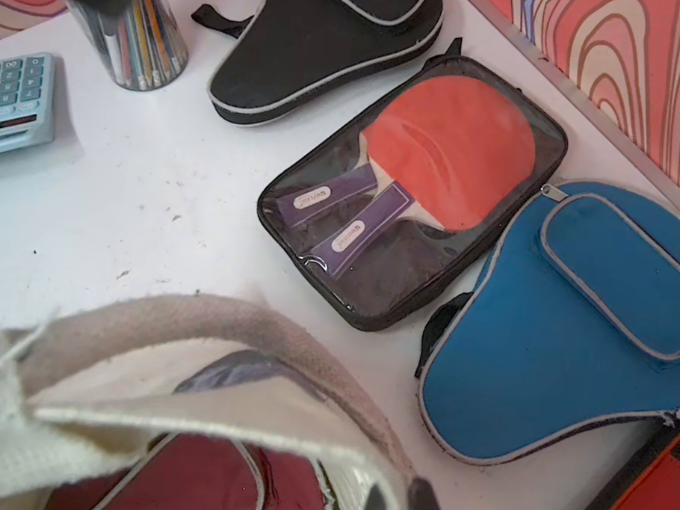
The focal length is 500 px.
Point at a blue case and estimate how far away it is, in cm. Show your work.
Pixel: (588, 337)
Endpoints: (538, 195), (592, 427)
Apparent size = √((592 - 538)² + (427 - 195)²) = 238 px
Actual size ≈ 19.1 cm
Depth = focal length · actual size / apparent size = 500 · 19.1 / 238 = 40.1 cm
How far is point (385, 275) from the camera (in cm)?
43.3
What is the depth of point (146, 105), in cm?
52.7
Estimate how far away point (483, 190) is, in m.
0.473
